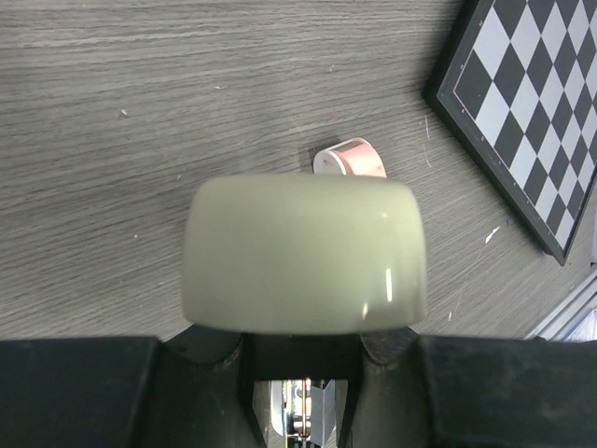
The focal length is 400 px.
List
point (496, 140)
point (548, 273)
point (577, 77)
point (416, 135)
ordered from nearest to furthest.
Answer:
point (416, 135)
point (496, 140)
point (577, 77)
point (548, 273)

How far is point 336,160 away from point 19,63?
0.14 metres

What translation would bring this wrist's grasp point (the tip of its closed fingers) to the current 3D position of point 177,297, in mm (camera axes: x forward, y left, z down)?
(48, 60, 17)

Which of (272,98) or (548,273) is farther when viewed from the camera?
(548,273)

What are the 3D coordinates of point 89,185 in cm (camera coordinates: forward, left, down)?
(16.5, 8.5, -1.6)

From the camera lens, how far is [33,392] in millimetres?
32

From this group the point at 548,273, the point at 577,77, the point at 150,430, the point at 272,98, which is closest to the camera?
the point at 150,430

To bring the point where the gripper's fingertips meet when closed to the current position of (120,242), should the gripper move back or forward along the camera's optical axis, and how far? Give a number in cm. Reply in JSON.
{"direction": "forward", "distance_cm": 2.7}

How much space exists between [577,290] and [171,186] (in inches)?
23.43

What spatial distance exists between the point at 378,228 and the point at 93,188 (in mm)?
130

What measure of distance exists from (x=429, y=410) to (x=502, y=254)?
41.4 cm

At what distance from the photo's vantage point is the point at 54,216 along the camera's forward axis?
0.523ft

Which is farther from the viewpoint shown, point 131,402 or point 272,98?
point 272,98

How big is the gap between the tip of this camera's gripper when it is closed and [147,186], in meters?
0.08

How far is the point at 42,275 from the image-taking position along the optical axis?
0.527 ft

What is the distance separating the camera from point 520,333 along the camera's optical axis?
459mm

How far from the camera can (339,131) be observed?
240mm

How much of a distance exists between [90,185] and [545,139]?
14.71 inches

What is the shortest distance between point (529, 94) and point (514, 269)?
18.4cm

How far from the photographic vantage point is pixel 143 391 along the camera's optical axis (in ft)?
0.10

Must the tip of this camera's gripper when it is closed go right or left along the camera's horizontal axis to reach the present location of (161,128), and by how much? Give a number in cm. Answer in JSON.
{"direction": "left", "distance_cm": 6.1}

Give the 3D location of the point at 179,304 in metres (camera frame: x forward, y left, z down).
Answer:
(0.198, 0.058, 0.039)

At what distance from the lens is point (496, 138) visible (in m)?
0.31

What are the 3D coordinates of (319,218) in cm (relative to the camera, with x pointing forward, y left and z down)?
(8.3, -0.4, -0.1)

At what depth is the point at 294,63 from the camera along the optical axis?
213 mm

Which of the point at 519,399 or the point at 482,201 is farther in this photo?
the point at 482,201

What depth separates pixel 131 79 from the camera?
0.550 ft
